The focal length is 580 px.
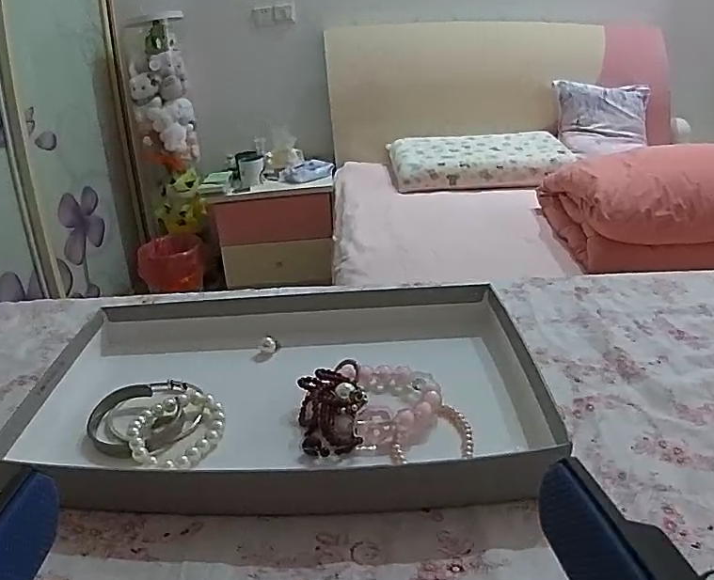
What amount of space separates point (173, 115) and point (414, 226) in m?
1.11

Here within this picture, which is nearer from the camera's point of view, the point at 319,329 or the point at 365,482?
the point at 365,482

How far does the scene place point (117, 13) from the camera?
2.10 metres

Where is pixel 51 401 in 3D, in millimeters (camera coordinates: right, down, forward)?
(-213, 79, 362)

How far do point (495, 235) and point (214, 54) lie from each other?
1418mm

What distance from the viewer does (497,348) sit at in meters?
0.42

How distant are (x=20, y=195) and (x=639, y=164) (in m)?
1.72

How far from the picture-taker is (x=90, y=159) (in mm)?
1975

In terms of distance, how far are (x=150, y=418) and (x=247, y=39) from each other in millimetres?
2158

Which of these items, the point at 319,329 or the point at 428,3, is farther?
the point at 428,3

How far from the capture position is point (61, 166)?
1.75m

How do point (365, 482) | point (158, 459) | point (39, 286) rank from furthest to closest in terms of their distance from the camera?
1. point (39, 286)
2. point (158, 459)
3. point (365, 482)

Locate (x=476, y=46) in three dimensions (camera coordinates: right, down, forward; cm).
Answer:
(49.2, -96.9, 215.0)

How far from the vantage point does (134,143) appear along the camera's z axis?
92.94 inches

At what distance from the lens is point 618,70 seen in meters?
2.16

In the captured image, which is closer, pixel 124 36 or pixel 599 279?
pixel 599 279

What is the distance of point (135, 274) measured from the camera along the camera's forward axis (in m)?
2.37

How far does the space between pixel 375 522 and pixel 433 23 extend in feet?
7.26

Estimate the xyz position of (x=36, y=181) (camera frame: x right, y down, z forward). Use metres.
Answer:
(-0.973, -0.339, 1.563)

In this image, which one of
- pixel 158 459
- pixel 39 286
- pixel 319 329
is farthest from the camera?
pixel 39 286

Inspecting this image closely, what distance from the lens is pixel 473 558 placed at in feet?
0.83

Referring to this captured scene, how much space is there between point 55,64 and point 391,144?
50.35 inches

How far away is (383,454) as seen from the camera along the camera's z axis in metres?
0.33
